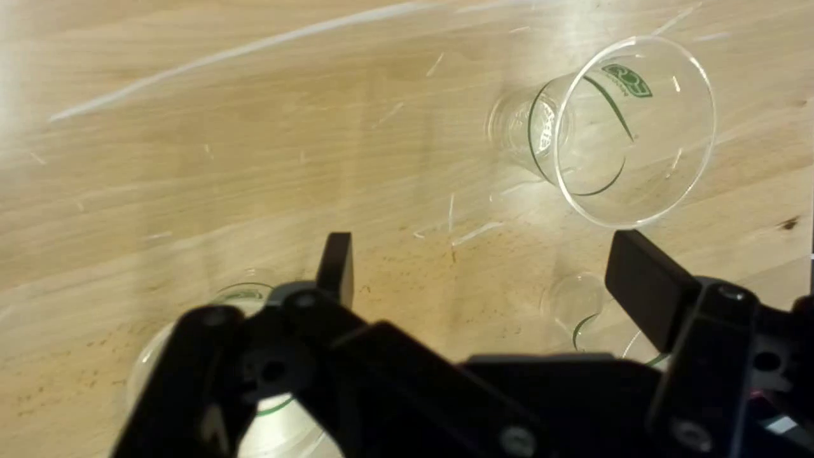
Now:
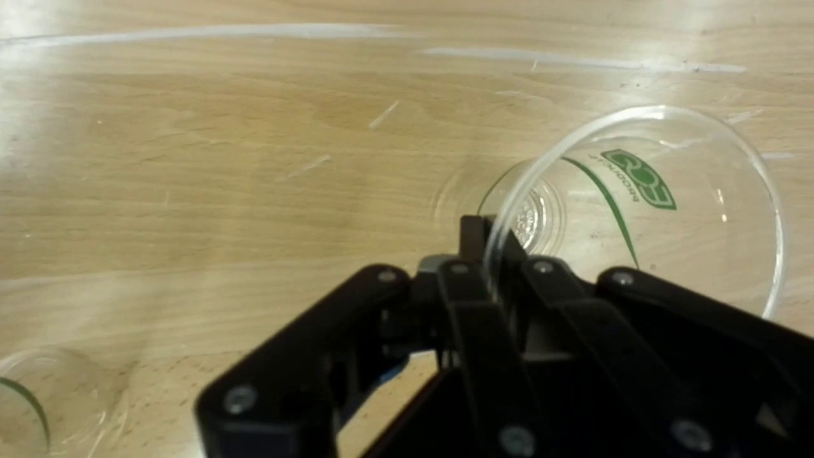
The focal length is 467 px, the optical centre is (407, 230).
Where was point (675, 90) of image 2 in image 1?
[635, 2]
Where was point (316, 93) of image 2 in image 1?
[387, 59]
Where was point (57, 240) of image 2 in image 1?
[239, 198]
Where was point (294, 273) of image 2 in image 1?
[395, 189]
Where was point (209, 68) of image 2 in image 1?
[311, 57]
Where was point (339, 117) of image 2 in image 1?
[406, 74]
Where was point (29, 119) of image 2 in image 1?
[200, 119]
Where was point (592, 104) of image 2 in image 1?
[578, 26]
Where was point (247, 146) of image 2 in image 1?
[348, 107]
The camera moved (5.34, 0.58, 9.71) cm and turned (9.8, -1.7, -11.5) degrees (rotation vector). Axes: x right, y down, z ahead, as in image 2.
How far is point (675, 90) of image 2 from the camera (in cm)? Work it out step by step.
Same point in image 1: (635, 2)
Lens distortion: small
Corrected for the turn = (635, 2) rotated by (-9.8, 1.7, 11.5) degrees = (670, 139)
Shift in y = 139 - 90 = 49 px
Pixels from centre = 139 - 230 = -91 px
Depth = (focal length · move down - pixels from centre · move ahead) / shift = (467 · 0.58 - (-91) · 9.71) / 49 = (270.86 - (-883.61)) / 49 = 1154.47 / 49 = 23.6 cm
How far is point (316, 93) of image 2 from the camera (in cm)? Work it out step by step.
Same point in image 1: (387, 59)
Lens distortion: small
Corrected for the turn = (387, 59) rotated by (-9.8, 1.7, 11.5) degrees = (427, 145)
Shift in x = 427 - 316 = 111 px
Pixels from centre = 427 - 407 = 20 px
Depth = (focal length · move right - pixels from centre · move ahead) / shift = (467 · 5.34 - 20 · 9.71) / 111 = (2493.78 - 194.2) / 111 = 2299.58 / 111 = 20.7 cm
